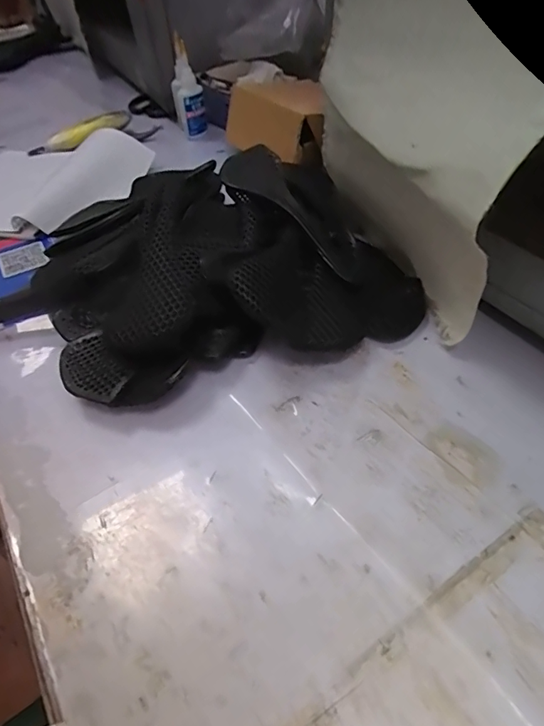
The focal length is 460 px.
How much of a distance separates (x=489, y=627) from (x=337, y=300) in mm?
286

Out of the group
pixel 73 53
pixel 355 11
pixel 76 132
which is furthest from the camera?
pixel 73 53

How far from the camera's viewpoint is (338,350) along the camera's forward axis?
0.439 m

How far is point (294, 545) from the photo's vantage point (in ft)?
1.073

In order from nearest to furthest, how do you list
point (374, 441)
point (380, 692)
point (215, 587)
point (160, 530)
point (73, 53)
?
point (380, 692) < point (215, 587) < point (160, 530) < point (374, 441) < point (73, 53)

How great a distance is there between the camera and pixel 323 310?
0.433 metres

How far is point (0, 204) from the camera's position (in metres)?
0.865

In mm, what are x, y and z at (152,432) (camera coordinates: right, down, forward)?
(-104, 61, 401)

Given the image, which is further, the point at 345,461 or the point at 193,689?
the point at 345,461

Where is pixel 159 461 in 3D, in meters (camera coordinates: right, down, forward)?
(-0.094, 0.082, 0.382)

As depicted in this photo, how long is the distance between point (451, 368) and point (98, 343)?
0.330 metres

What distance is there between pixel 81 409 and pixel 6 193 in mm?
557

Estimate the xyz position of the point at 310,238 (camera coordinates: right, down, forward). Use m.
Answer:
(0.040, -0.129, 0.476)

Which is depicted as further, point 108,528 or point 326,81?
point 326,81

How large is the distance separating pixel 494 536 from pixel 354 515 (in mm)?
98

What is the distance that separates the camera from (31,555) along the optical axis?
13.18 inches

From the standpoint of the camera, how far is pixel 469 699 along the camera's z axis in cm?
26.4

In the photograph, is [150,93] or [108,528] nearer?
[108,528]

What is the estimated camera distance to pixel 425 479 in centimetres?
35.4

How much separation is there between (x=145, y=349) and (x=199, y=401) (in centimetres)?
6.8

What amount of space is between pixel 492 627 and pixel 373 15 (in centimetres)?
50.5

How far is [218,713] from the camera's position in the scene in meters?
0.268

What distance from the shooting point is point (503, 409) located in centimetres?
39.4
